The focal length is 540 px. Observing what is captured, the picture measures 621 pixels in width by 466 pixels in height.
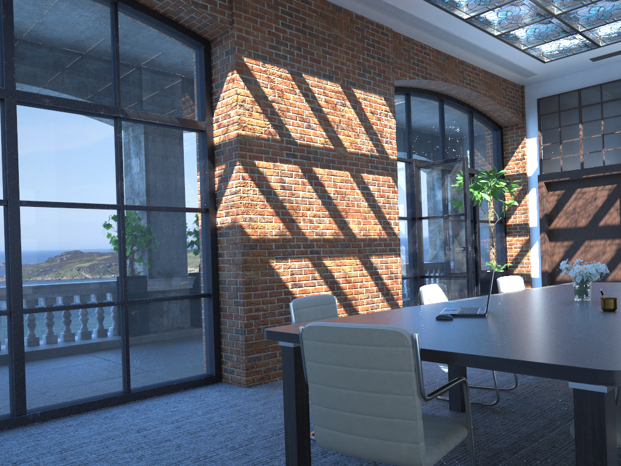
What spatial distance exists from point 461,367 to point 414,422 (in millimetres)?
2114

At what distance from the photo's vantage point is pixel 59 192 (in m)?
4.37

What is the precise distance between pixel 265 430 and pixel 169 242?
6.92 feet

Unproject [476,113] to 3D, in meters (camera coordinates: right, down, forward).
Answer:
(2.74, -2.32, 8.85)

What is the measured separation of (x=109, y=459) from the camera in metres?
3.31

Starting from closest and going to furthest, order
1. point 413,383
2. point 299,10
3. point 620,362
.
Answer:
1. point 620,362
2. point 413,383
3. point 299,10

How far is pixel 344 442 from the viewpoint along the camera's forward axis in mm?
2238

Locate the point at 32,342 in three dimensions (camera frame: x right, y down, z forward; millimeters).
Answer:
(-2169, 687, 4192)

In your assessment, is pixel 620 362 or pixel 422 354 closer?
pixel 620 362

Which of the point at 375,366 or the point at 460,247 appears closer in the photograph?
the point at 375,366

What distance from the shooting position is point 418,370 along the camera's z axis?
6.65ft

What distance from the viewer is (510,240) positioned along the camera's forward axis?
9.39 m

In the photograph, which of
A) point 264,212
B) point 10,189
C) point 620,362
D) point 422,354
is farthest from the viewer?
point 264,212

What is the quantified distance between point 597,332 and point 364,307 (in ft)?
12.5

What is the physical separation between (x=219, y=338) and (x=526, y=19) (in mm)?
5289

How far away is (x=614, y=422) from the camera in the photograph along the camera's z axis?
5.98 feet

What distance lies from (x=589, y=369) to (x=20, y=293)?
3.90 metres

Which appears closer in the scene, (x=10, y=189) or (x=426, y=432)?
(x=426, y=432)

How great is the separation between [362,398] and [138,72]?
12.9 ft

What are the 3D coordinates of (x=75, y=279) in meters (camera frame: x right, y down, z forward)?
(-1.94, 0.21, 4.43)

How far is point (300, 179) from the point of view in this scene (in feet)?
18.2

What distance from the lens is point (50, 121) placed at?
14.2 feet

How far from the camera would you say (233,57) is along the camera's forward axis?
5.03m
